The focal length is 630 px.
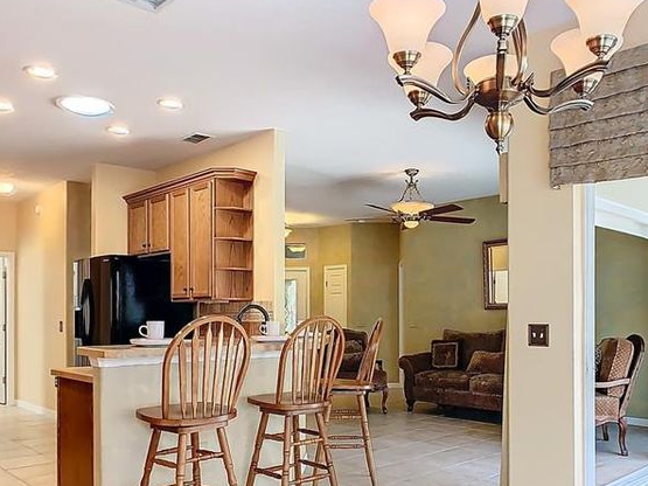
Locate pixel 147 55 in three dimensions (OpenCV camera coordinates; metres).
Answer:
(-1.02, -1.07, 3.85)

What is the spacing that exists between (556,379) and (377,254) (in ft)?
23.5

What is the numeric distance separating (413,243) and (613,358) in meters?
5.17

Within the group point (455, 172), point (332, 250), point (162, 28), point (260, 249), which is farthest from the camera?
point (332, 250)

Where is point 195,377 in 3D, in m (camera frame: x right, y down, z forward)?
(-0.62, 0.65, 3.00)

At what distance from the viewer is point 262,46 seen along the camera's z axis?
12.2 feet

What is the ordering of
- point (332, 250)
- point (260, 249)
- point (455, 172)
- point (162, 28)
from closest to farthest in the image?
point (162, 28) < point (260, 249) < point (455, 172) < point (332, 250)

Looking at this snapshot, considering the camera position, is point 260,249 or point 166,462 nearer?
point 166,462

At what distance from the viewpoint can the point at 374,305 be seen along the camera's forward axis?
1016cm

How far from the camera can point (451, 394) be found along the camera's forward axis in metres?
7.24

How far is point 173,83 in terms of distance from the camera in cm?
429

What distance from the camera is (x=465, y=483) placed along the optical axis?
427 cm

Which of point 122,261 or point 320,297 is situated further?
point 320,297

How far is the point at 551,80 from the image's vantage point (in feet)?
11.2

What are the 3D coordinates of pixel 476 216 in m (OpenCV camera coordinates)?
(2.10, -0.34, 8.62)

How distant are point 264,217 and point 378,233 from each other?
5.22 metres

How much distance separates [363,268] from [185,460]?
7559 millimetres

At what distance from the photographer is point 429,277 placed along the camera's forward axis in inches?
364

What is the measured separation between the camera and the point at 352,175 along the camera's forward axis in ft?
23.6

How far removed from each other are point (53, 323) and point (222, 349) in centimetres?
498

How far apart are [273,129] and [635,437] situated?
3945 millimetres

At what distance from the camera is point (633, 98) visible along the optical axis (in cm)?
303

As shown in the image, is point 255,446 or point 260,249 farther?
point 260,249
